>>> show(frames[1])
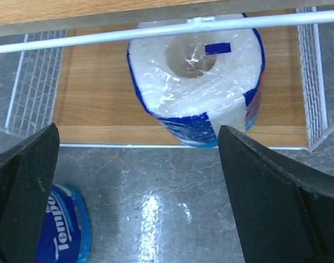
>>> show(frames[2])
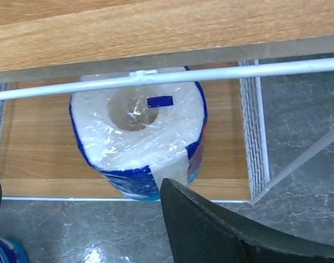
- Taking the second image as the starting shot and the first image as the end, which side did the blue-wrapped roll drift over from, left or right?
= left
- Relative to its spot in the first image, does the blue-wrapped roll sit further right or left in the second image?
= left
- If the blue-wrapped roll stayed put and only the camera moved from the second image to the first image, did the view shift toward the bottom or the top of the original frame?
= the bottom
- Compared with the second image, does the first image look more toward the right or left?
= left
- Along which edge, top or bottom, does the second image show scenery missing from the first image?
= top
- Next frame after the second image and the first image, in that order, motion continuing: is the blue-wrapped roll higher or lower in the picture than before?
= higher
